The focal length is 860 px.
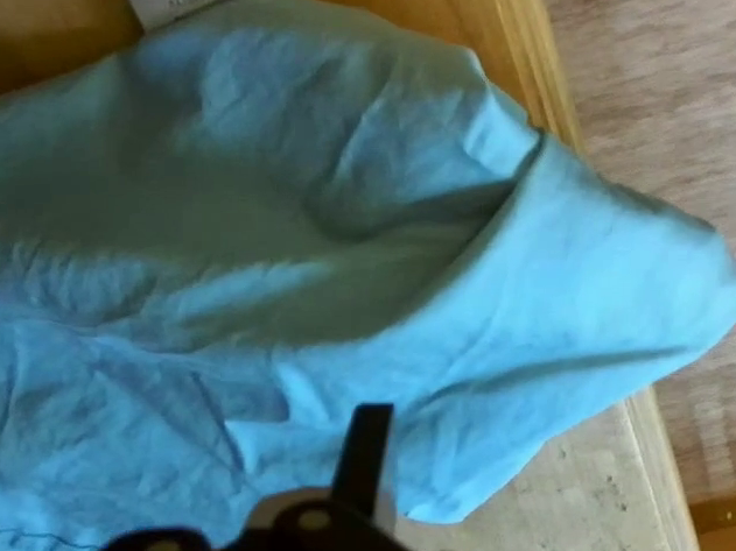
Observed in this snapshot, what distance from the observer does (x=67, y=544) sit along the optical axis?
422mm

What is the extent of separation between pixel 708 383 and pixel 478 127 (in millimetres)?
353

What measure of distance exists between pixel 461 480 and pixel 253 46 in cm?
18.2

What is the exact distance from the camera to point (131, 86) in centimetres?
32.0

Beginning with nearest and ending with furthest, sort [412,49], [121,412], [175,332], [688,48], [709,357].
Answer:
[412,49] < [175,332] < [121,412] < [688,48] < [709,357]

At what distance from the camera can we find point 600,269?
0.902 feet

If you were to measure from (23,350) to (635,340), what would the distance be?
9.47 inches

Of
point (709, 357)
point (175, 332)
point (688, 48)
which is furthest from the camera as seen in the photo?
point (709, 357)

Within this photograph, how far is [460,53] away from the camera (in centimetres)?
26.0

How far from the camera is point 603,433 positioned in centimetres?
40.1

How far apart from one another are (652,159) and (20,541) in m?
0.371

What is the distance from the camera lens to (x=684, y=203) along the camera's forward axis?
0.466 meters

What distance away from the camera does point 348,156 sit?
0.279 metres

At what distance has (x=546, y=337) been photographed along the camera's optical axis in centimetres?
28.9

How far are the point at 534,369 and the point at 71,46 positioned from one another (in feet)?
0.689

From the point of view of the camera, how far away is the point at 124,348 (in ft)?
1.112

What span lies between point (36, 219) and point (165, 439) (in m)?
0.109

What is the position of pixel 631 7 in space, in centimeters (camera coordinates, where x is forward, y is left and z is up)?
(41.4, -12.9, 13.1)

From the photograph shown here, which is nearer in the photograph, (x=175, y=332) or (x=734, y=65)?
(x=175, y=332)

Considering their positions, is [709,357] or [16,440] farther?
[709,357]

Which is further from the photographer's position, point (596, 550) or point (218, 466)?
point (596, 550)

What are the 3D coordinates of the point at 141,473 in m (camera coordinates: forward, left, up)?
(0.381, 0.097, -0.086)

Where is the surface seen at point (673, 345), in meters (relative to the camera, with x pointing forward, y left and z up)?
(0.302, -0.112, -0.026)
